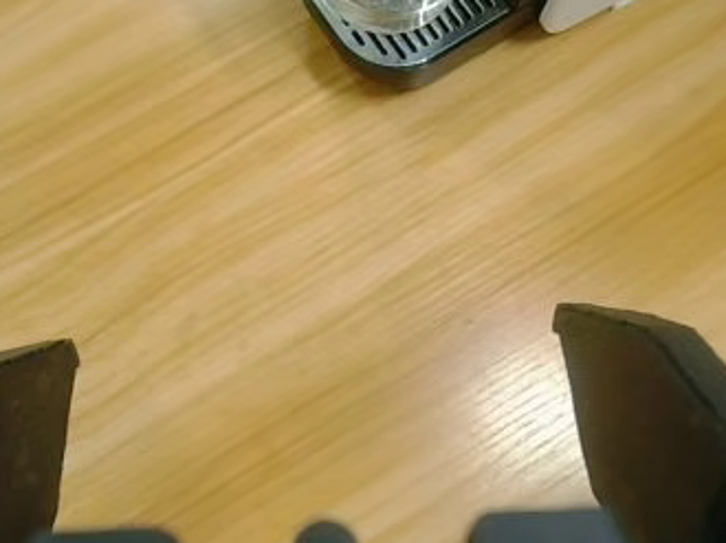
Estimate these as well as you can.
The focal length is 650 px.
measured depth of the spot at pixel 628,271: 32.2 centimetres.
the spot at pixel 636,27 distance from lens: 36.5 centimetres.
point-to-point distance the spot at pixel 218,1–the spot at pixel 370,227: 13.5 centimetres.
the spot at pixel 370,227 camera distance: 31.4 centimetres.
